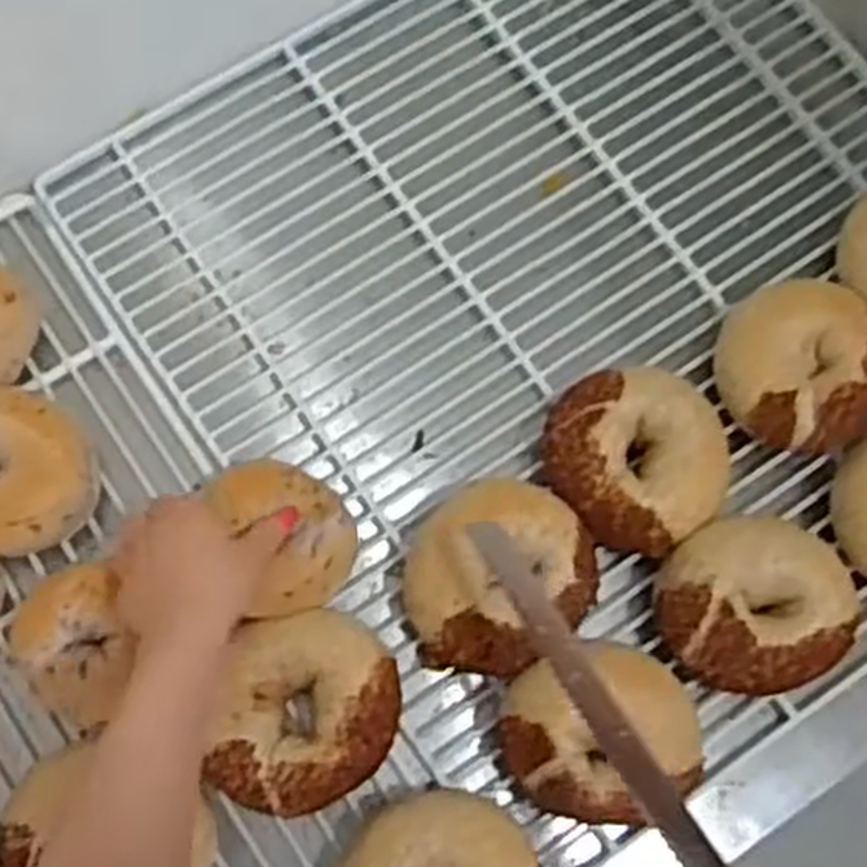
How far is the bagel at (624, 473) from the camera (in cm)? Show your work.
Opposite edges: (539, 456), (730, 456)
Actual size ≈ 11.9 cm
Apparent size = 730 - 539 = 191 px
Focal length ≈ 1170 px
Depth = focal length · actual size / apparent size = 1170 · 11.9 / 191 = 72.9 cm
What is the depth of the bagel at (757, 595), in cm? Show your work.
Opposite edges: (652, 608), (861, 608)
Actual size ≈ 12.6 cm
Apparent size = 861 - 652 = 209 px
Depth = focal length · actual size / apparent size = 1170 · 12.6 / 209 = 70.5 cm
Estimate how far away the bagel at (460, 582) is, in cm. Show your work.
Opposite edges: (498, 476), (500, 680)
Actual size ≈ 12.3 cm
Apparent size = √((500 - 498)² + (680 - 476)²) = 204 px
Depth = focal length · actual size / apparent size = 1170 · 12.3 / 204 = 70.5 cm
